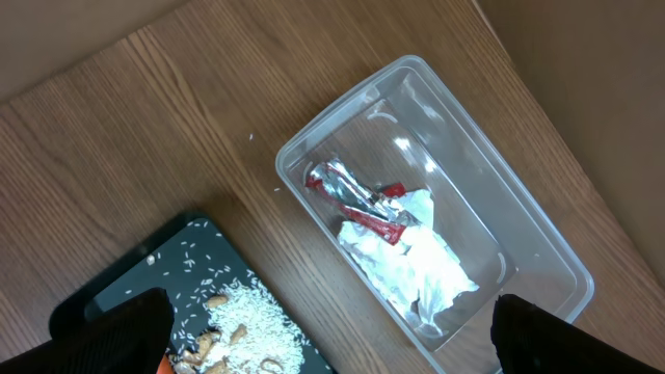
Work out how far the red wrapper is from the camera's viewpoint. [mm] Just the number. 370
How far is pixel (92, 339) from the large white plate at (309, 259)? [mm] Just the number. Not in frame
Where in the image do you see a white napkin, and how far from the camera (in mm)? (416, 265), 403mm
How far does pixel (118, 77) lie from the point of view of this shot? [mm] Just the number. 392
